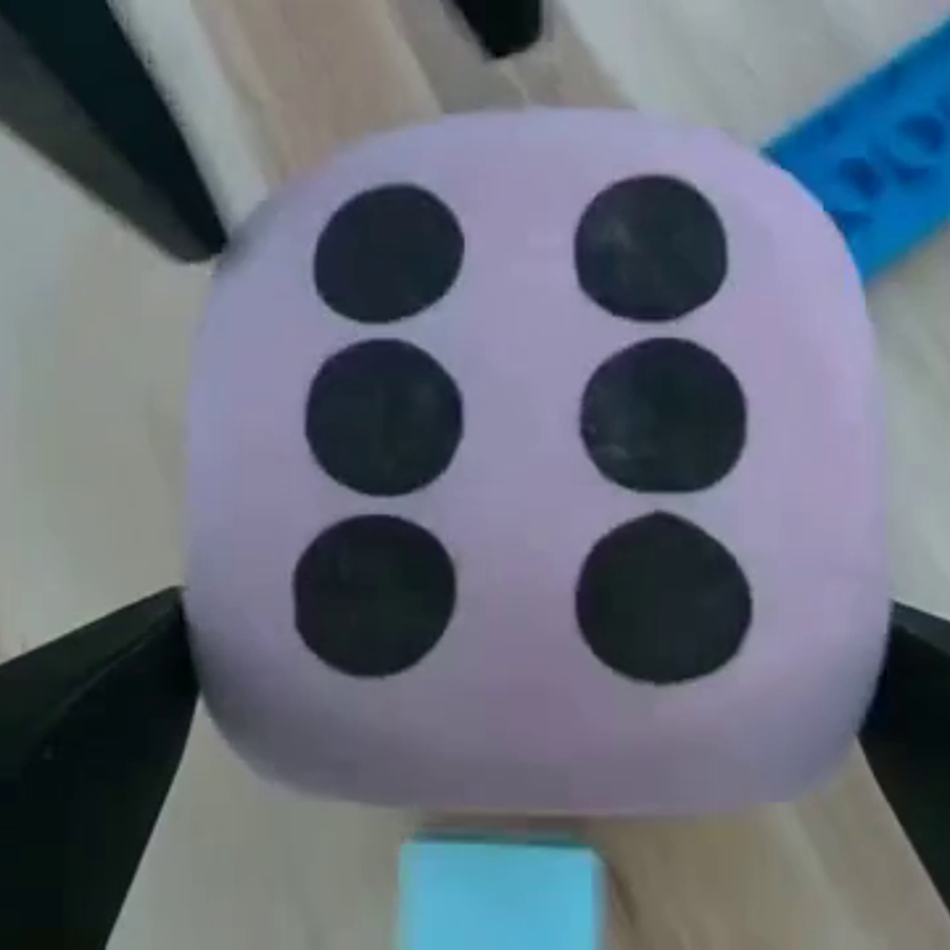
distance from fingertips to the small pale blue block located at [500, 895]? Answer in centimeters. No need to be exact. Estimated at 6 centimeters.
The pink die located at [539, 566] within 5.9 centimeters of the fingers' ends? yep
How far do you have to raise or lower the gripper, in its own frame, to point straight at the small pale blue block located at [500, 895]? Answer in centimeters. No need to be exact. Move the gripper 6 centimeters down.
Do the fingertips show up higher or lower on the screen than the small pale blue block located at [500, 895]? The fingertips are higher in the image.
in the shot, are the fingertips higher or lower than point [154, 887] The fingertips are higher in the shot.
